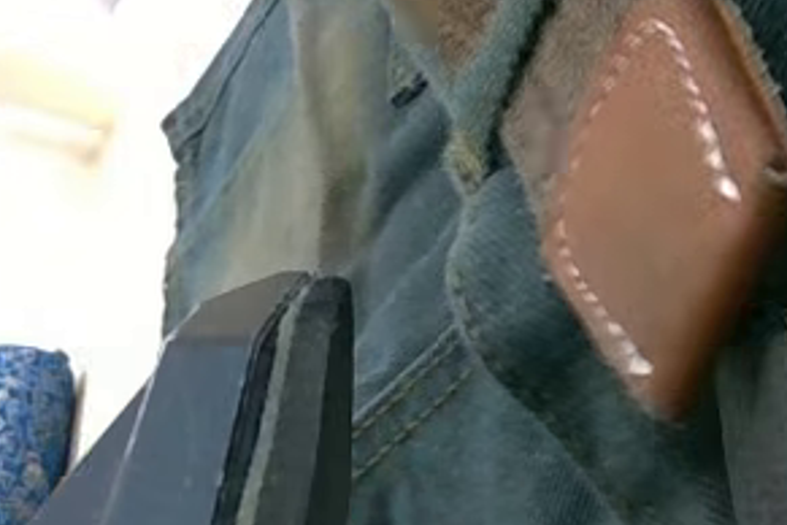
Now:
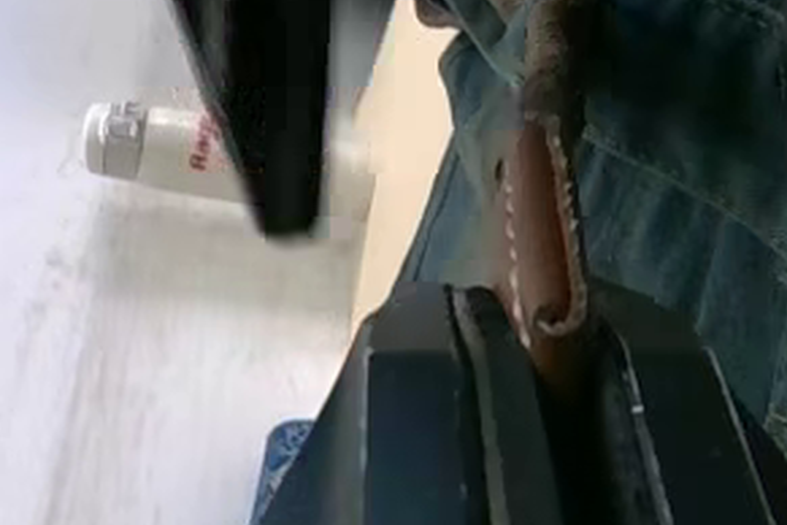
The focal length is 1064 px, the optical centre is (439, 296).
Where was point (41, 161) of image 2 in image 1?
out of view
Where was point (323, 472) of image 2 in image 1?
on the gripper
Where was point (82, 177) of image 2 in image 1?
out of view
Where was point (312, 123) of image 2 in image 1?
moved
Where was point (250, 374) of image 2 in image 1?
out of view
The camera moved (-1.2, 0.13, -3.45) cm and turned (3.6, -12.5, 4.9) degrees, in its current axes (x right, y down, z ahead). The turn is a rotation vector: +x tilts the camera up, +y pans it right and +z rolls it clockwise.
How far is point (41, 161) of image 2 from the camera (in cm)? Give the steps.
In image 1: out of view, so can't triangulate
Depth by eye ≈ 83.8 cm
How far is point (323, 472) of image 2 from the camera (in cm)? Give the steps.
In image 1: it moves with the camera, so can't triangulate
Depth by eye ≈ 6.8 cm
